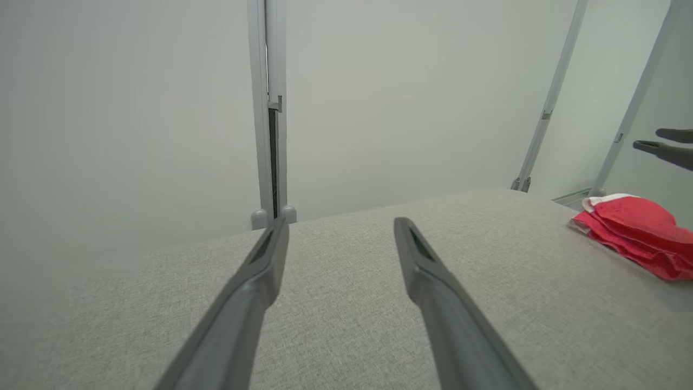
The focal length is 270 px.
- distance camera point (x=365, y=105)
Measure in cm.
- 65.7 centimeters
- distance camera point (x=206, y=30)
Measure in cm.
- 45.7 centimeters
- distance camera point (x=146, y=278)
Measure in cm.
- 24.4 centimeters
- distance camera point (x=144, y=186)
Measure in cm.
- 50.8 centimeters
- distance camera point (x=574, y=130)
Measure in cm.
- 108.5 centimeters
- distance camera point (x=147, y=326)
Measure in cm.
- 19.1 centimeters
